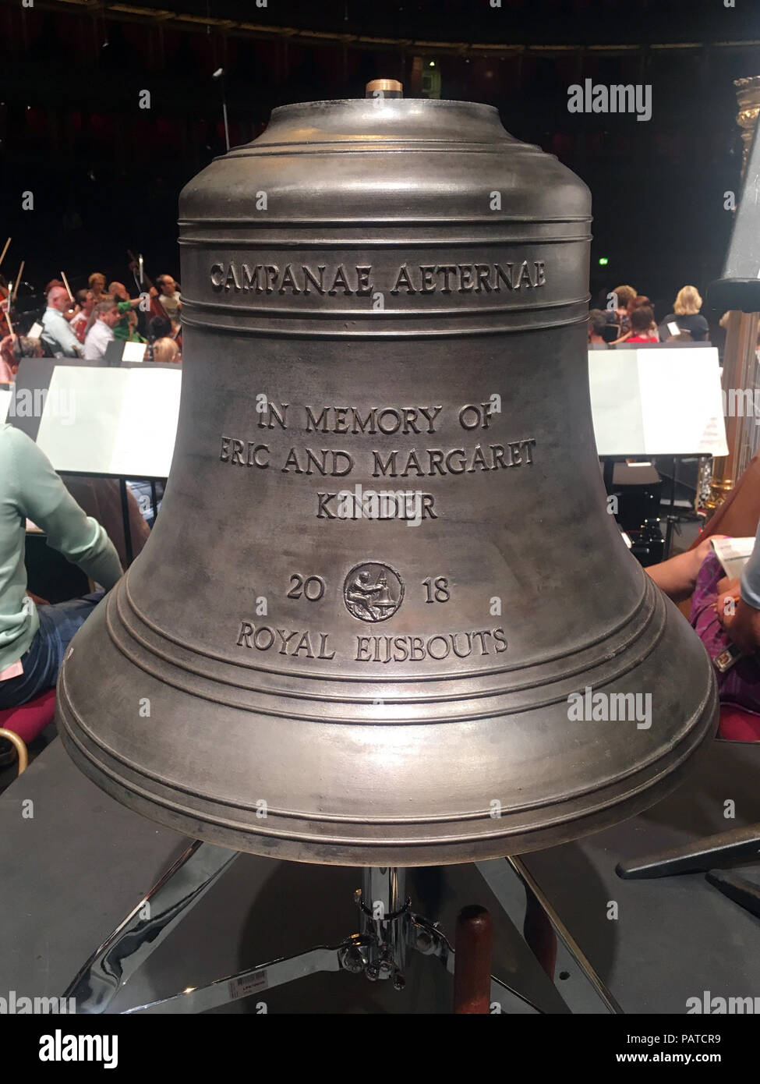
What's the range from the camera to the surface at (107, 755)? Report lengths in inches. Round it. approximately 36 inches
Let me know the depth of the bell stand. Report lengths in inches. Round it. approximately 47 inches
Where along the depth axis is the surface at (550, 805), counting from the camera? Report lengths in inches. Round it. approximately 34 inches
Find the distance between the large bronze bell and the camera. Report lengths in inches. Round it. approximately 36 inches
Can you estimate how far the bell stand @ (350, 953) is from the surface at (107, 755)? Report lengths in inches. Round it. approximately 15 inches
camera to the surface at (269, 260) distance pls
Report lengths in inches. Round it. approximately 35 inches
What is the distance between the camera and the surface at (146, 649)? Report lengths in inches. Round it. approximately 37 inches
